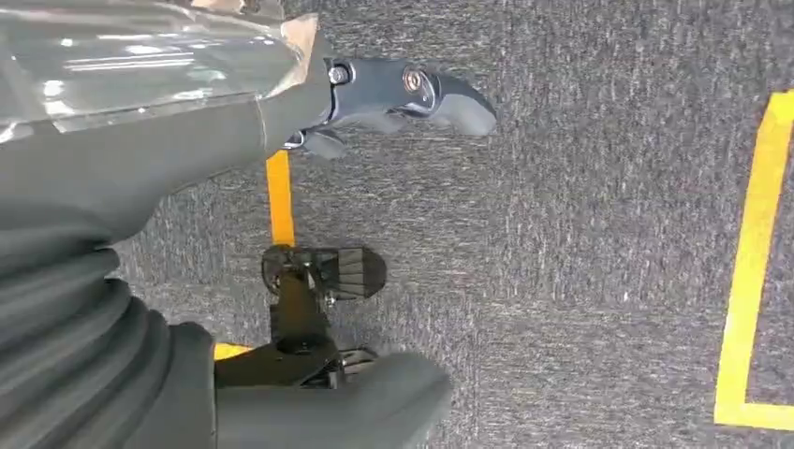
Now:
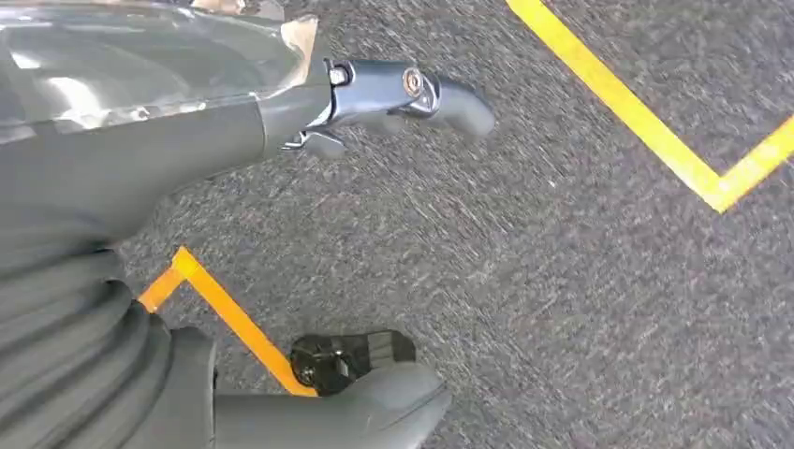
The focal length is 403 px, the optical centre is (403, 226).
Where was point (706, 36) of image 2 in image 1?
out of view
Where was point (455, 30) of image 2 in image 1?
out of view
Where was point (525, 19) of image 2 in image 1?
out of view
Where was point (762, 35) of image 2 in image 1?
out of view
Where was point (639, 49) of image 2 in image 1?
out of view
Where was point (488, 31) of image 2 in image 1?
out of view
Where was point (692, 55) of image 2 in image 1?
out of view
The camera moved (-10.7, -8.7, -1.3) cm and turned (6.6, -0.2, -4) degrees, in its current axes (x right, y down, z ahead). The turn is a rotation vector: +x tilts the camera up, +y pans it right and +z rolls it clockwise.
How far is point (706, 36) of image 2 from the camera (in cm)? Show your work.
Match in image 1: out of view, so can't triangulate
Depth by eye ≈ 57.2 cm
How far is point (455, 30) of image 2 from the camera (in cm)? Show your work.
Match in image 1: out of view, so can't triangulate
Depth by eye ≈ 59.8 cm
